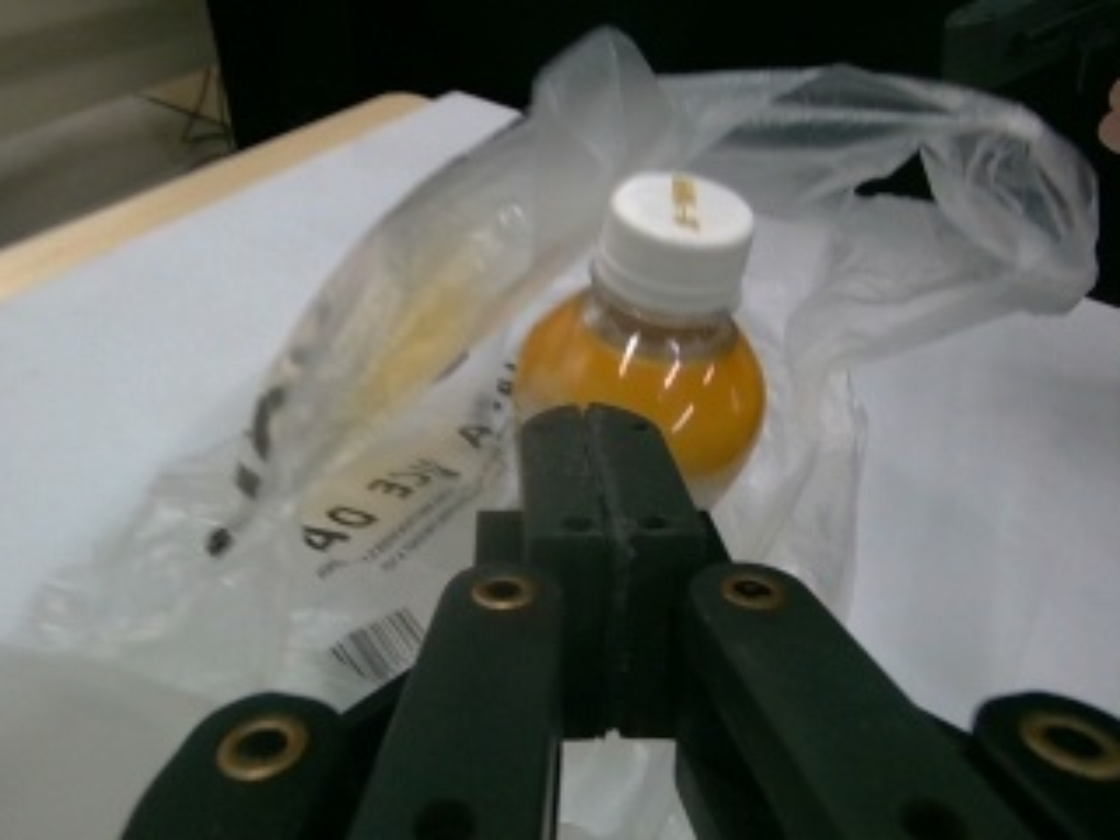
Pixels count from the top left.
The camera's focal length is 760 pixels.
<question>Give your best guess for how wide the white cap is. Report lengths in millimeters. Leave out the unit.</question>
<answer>29</answer>
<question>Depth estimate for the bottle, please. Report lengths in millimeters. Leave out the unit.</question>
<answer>163</answer>
